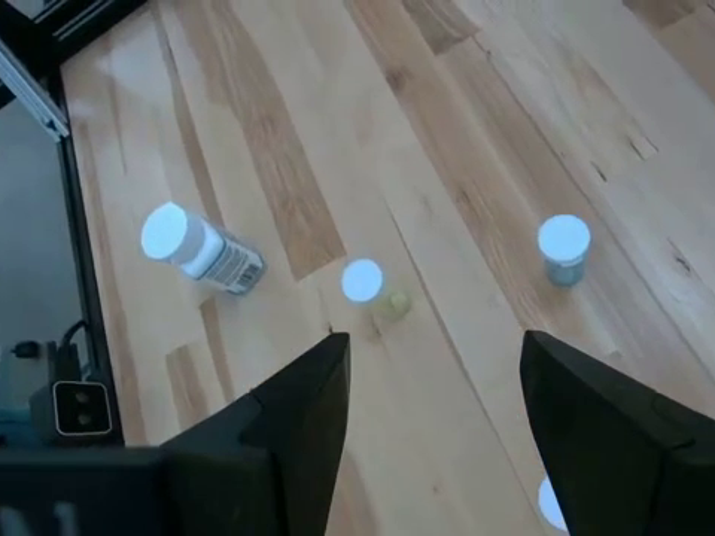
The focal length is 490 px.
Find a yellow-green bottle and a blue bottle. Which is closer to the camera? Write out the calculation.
Yellow-green bottle: at (365, 286), depth ≈ 28.8 cm
Blue bottle: at (562, 247), depth ≈ 25.5 cm
Compare the depths: 25.5 < 28.8
Closer to the camera: blue bottle
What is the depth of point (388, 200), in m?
0.371
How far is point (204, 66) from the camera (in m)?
0.485
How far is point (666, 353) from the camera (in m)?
0.280
